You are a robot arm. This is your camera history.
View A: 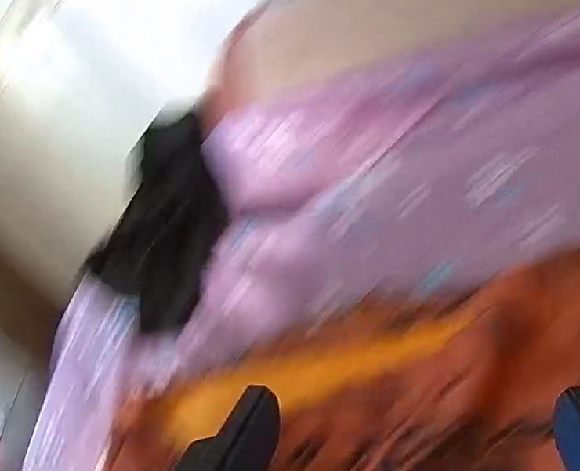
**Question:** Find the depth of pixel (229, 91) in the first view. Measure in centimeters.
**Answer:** 61.3 cm.

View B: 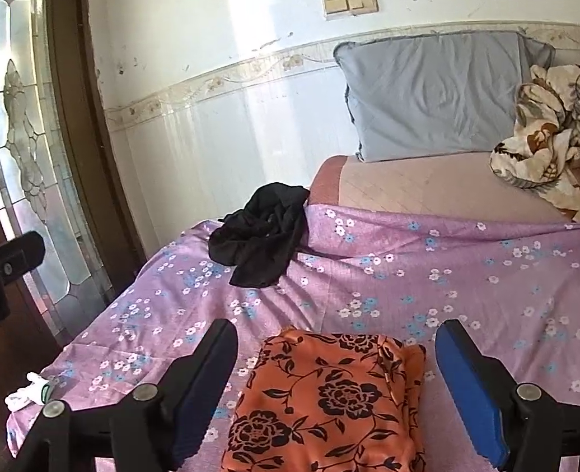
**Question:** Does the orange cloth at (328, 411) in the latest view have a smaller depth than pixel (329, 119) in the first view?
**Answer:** Yes.

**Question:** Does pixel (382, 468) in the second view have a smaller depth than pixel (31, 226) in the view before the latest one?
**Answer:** Yes.

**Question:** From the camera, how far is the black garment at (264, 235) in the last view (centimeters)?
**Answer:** 95.1 cm.

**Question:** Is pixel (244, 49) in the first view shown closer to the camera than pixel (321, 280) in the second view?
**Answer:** Yes.

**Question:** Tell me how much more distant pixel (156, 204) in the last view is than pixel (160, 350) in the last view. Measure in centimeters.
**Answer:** 79.2 cm.

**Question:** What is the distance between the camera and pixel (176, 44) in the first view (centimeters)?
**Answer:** 83.3 cm.

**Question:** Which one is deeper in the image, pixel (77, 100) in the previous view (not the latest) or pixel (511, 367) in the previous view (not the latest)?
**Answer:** Pixel (77, 100) in the previous view (not the latest).

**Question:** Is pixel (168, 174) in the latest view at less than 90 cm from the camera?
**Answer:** No.

